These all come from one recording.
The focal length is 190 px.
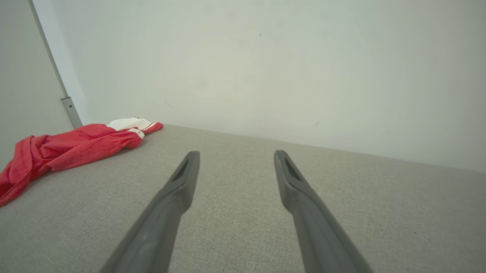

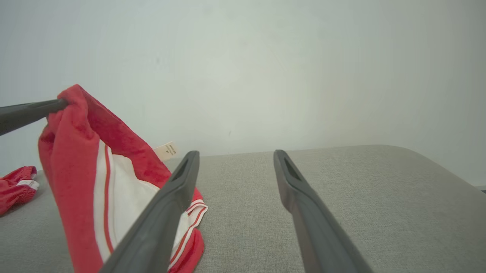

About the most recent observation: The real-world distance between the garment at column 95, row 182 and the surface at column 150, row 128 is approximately 47.6 cm.
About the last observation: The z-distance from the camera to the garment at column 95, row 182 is 16.6 cm.
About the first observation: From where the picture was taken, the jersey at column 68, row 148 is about 36.3 cm away.
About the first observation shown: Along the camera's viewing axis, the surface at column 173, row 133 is 48.6 cm out.
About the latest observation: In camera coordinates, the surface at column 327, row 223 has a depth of 6.4 cm.
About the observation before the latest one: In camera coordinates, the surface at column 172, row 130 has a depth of 50.5 cm.
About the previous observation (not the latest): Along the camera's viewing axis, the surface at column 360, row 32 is 42.5 cm out.
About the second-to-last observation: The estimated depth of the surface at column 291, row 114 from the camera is 56.8 cm.
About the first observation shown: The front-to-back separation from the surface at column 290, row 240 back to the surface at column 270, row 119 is 39.3 cm.
